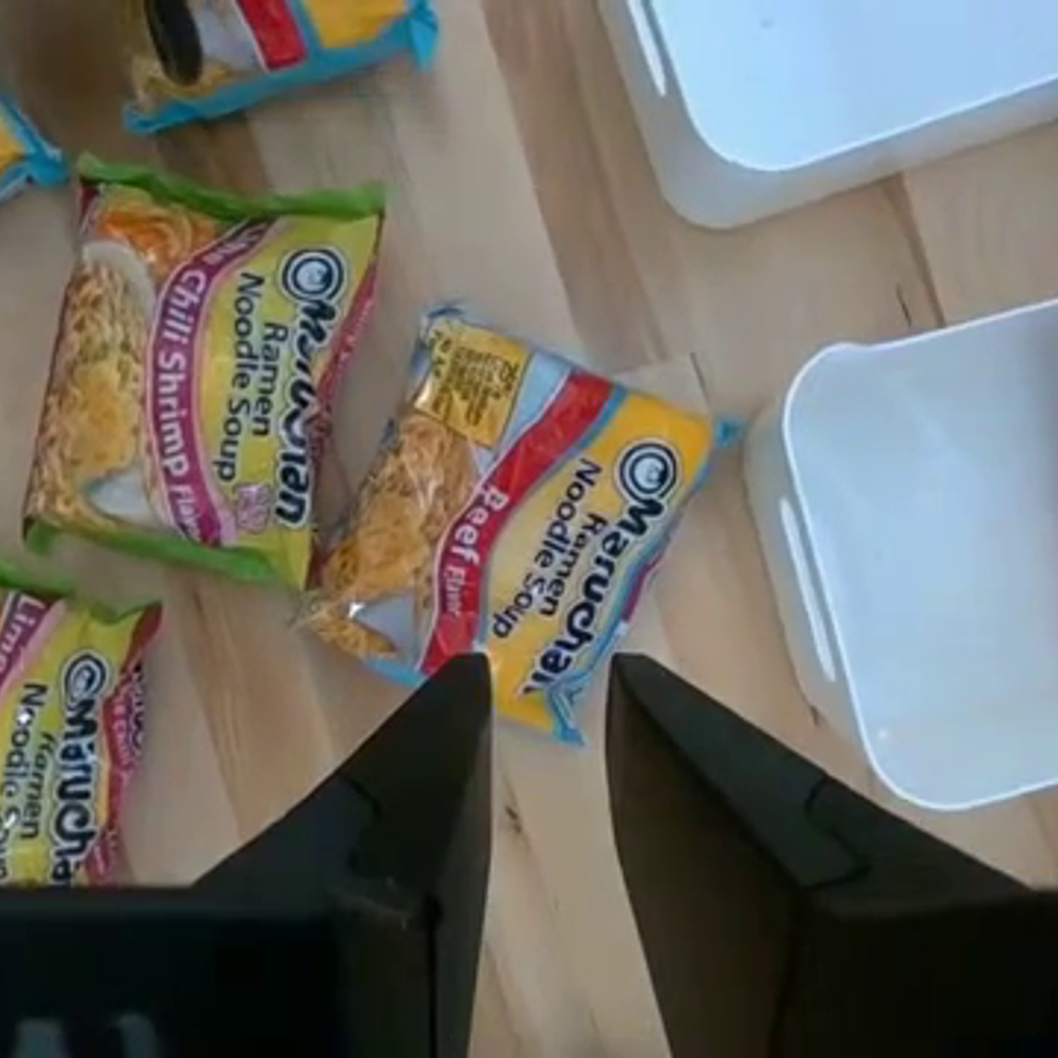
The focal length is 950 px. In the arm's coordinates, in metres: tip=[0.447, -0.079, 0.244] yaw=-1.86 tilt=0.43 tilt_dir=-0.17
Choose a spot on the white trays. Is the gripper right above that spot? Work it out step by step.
White trays: at (980, 589)
Where the gripper would land: (521, 639)
Error right in the image ≈ 0.169 m
Error up in the image ≈ 0.018 m
Image right, in the arm's axes = (cos(yaw), sin(yaw)) = (cos(-1.86), sin(-1.86)) = (-0.285, -0.958)
Image up, in the arm's axes = (-sin(yaw), cos(yaw)) = (0.958, -0.285)
Move = error right × image right + error up × image up = 0.169 × (-0.285, -0.958) + 0.018 × (0.958, -0.285) = (-0.031, -0.167) m
Goal = tip + move = (0.447, -0.079) + (-0.031, -0.167) = (0.416, -0.246) m
Length of the move = √((-0.031)² + (-0.167)²) = 0.170 m
Lined up (within 0.02 m)? 0.170 ≥ 0.02, so no
